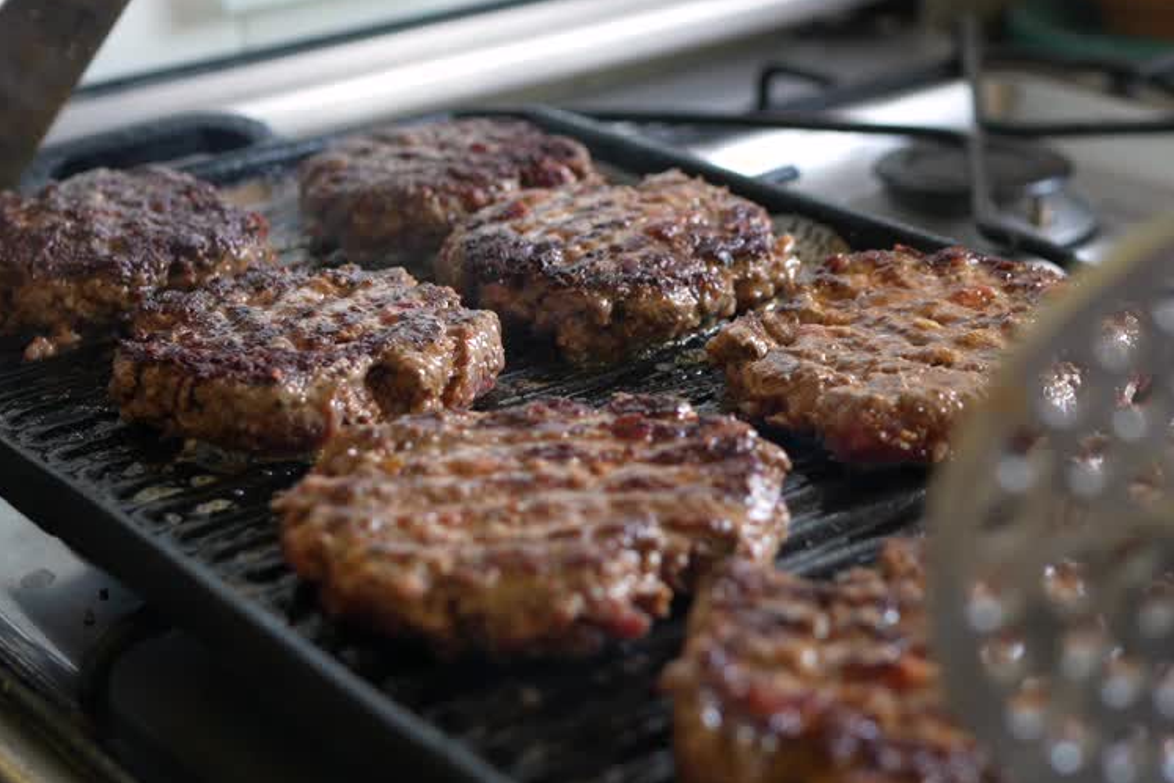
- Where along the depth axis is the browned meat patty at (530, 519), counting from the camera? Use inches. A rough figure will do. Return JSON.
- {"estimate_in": 28}
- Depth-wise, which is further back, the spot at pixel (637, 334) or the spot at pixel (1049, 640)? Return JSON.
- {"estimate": "spot at pixel (637, 334)"}
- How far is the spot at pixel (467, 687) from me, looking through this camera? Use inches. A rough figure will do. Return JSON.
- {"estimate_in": 27}
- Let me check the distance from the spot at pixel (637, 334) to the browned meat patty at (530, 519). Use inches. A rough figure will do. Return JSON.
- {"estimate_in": 4}
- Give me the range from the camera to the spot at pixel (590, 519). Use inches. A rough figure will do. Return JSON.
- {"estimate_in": 28}
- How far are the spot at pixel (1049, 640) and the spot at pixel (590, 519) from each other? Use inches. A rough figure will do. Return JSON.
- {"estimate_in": 6}
